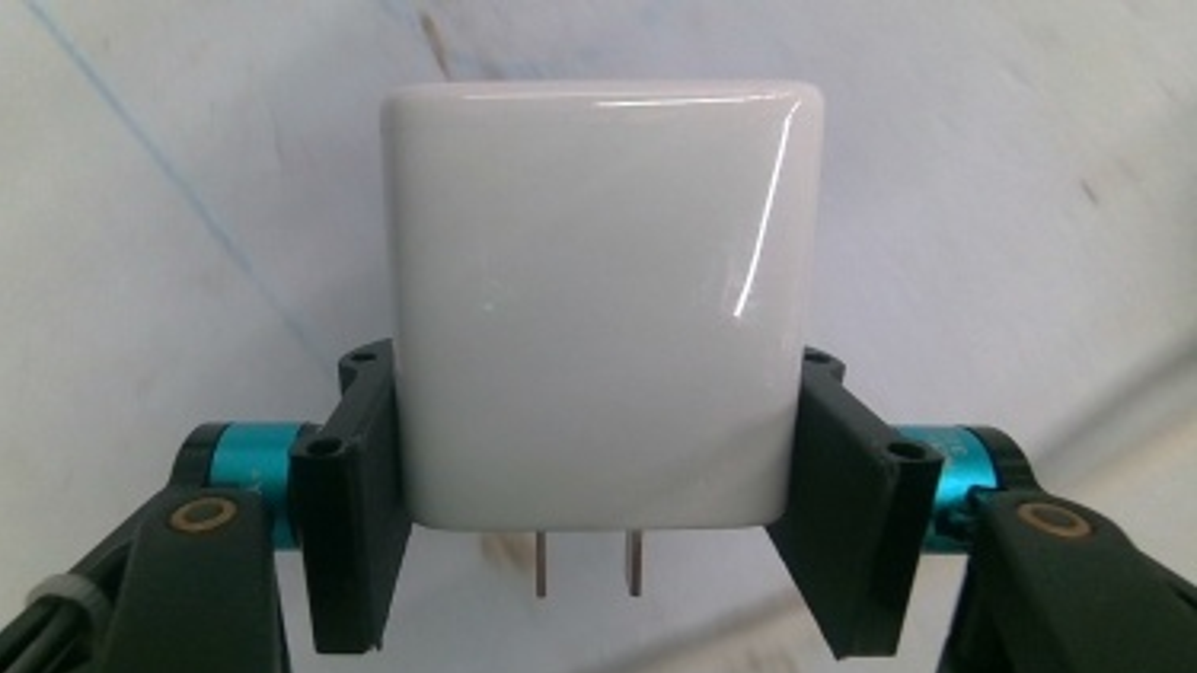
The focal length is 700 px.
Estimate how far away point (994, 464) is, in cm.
8.3
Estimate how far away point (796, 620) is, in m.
0.165
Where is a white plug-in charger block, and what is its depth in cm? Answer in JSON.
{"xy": [601, 202], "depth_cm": 8.2}
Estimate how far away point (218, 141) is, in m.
0.138
